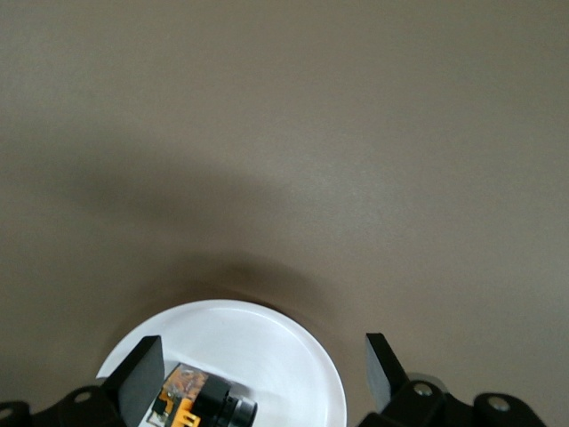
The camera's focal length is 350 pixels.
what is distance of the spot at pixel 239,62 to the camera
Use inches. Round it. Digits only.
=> 10
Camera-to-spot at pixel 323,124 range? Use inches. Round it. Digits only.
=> 10
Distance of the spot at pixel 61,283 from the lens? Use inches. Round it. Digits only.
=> 10
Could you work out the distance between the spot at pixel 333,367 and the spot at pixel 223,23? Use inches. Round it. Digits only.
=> 10
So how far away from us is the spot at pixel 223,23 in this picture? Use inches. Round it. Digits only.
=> 10
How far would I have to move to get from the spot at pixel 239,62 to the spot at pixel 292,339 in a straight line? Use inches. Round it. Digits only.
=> 8
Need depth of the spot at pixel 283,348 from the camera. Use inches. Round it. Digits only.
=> 10
